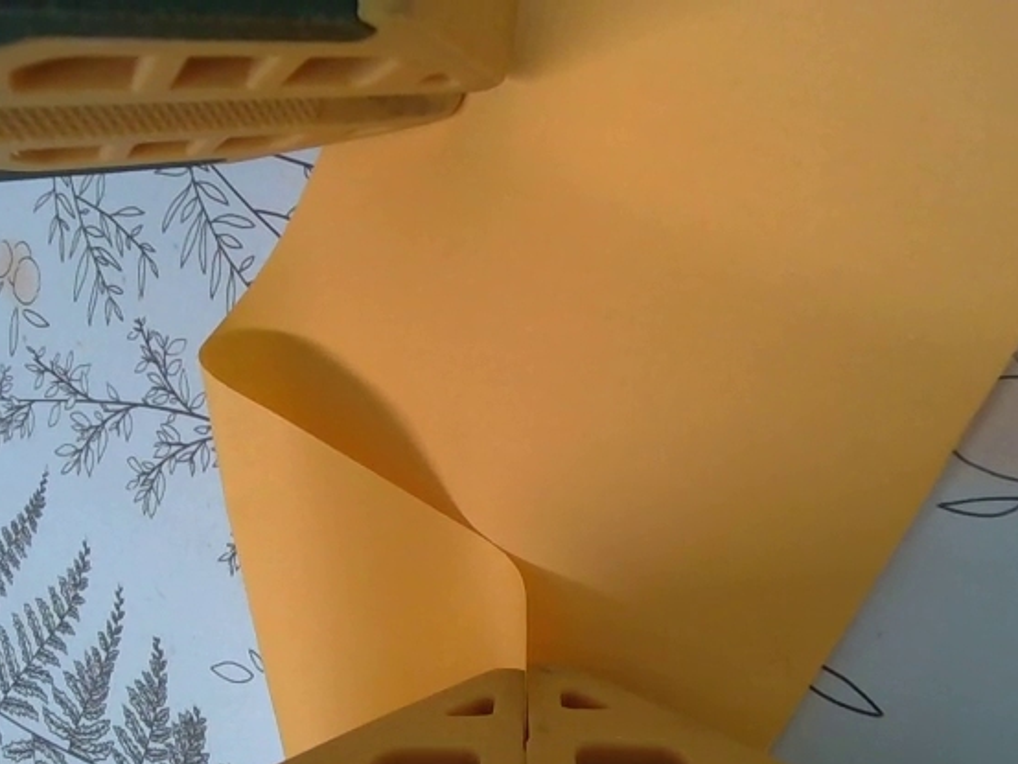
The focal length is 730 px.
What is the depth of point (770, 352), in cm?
8.3
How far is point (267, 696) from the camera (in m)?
0.12
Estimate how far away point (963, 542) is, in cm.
7.6
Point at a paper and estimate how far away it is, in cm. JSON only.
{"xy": [670, 317], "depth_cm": 8.8}
